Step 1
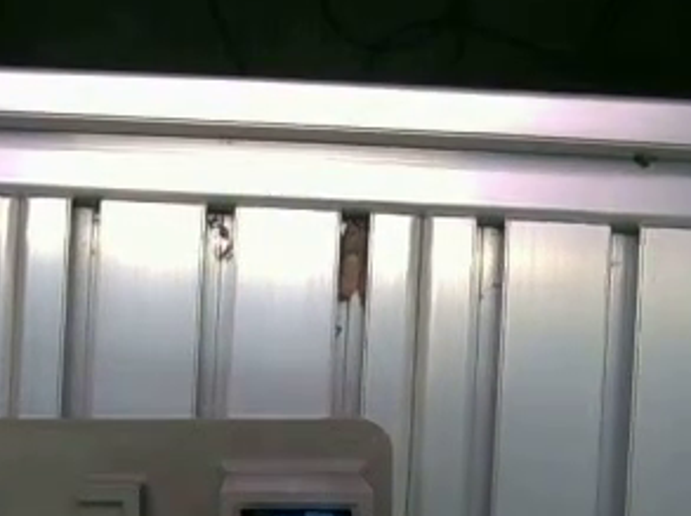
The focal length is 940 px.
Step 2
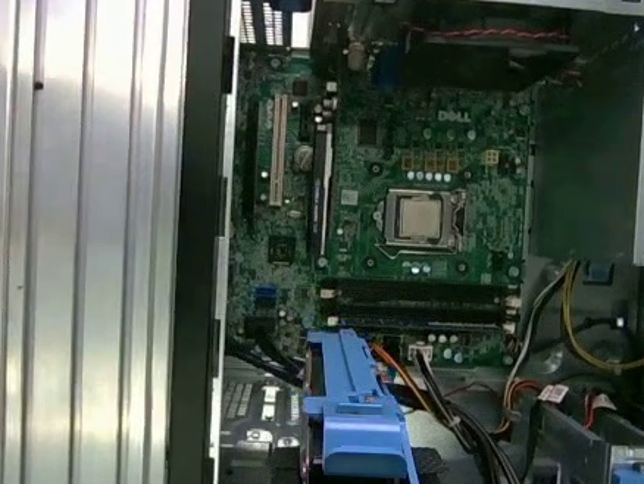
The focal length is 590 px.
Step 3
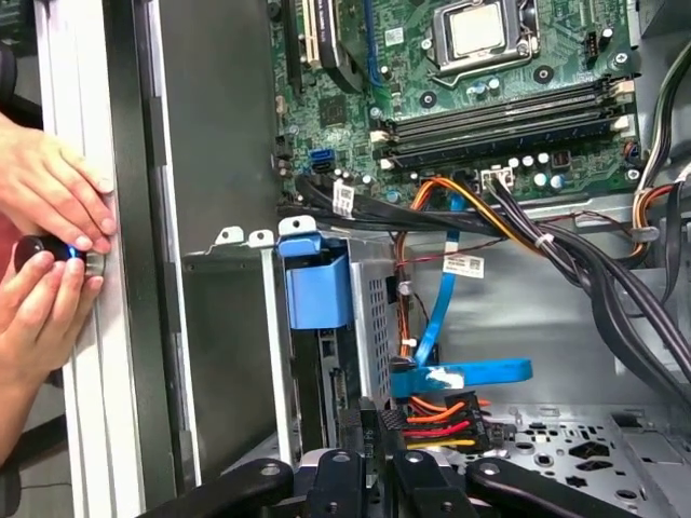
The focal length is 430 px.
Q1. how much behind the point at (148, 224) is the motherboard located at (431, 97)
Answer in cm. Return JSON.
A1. {"estimate_cm": 11.2}

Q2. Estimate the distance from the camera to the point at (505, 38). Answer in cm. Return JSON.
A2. {"estimate_cm": 28.3}

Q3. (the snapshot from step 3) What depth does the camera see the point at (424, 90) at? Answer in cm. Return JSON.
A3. {"estimate_cm": 30.7}

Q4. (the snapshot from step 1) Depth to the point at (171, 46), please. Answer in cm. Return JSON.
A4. {"estimate_cm": 112.7}

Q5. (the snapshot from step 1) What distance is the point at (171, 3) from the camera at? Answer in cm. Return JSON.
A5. {"estimate_cm": 113.1}

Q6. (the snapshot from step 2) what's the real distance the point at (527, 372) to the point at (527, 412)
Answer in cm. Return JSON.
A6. {"estimate_cm": 4.6}

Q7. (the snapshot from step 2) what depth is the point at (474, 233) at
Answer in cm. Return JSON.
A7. {"estimate_cm": 48.0}

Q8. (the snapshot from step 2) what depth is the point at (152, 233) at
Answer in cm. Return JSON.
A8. {"estimate_cm": 48.3}

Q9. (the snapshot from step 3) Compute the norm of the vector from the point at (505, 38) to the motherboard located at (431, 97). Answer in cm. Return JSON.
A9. {"estimate_cm": 6.0}

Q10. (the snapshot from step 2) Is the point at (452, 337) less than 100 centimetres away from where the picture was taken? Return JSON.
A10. {"estimate": true}

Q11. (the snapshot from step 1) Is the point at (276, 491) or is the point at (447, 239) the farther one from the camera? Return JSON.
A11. {"estimate": "point at (447, 239)"}

